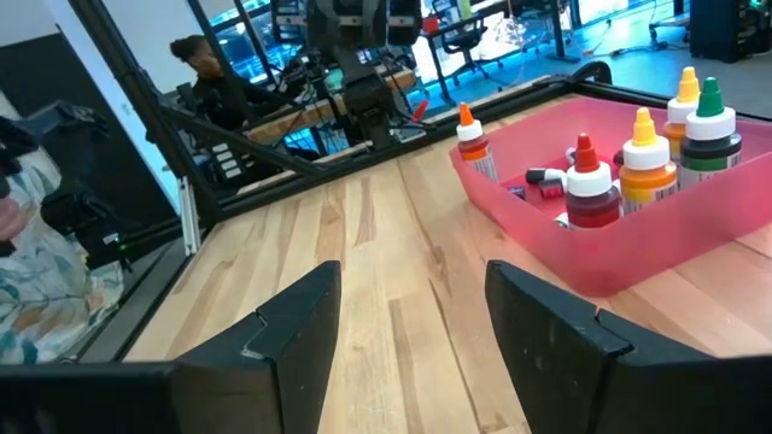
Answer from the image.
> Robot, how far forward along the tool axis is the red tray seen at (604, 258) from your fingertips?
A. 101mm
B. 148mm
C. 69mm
B
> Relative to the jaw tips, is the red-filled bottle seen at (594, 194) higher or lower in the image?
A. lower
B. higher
B
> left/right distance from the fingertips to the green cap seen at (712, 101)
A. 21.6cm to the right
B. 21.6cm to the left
A
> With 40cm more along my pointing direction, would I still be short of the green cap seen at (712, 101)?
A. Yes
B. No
B
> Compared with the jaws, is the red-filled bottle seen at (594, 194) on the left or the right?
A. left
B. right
B
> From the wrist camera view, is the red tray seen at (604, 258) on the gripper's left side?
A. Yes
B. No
B
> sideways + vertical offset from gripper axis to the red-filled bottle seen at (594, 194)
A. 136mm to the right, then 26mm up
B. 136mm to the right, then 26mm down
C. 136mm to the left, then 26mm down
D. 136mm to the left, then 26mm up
B
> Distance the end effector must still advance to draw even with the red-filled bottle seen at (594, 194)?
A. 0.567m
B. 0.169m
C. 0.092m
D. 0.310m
B
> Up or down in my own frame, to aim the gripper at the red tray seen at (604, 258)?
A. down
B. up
A
